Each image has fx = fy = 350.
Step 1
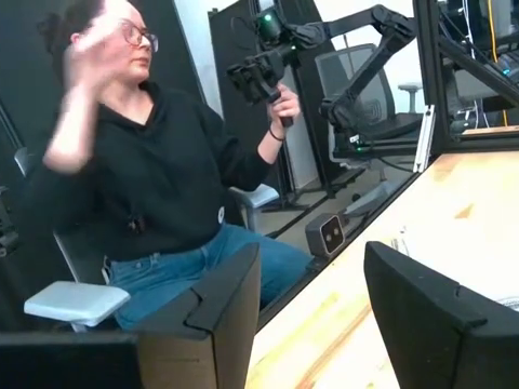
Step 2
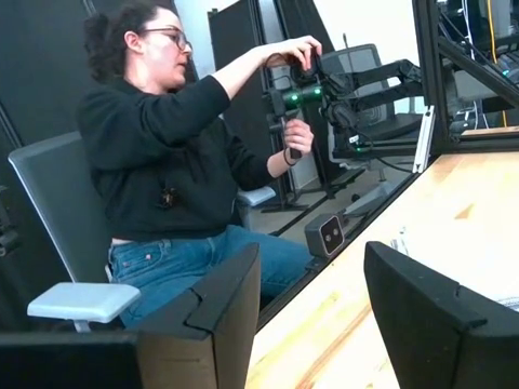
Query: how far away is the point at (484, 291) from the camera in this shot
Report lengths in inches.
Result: 12.8
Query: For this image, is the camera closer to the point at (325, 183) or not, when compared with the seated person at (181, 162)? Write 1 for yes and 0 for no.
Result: 0
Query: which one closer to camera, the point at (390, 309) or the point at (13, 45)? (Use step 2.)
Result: point at (390, 309)
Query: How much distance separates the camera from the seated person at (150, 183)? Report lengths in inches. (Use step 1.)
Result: 29.6
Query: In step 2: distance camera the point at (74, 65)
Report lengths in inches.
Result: 76.1
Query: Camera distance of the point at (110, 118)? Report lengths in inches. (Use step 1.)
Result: 28.3
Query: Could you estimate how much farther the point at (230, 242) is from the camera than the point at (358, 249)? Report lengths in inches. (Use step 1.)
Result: 16.1
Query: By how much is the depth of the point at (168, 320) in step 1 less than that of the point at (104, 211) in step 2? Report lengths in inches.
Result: 29.4
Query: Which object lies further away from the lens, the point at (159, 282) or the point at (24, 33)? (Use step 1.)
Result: point at (24, 33)
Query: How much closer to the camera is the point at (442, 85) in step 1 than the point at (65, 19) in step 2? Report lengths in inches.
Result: 48.4
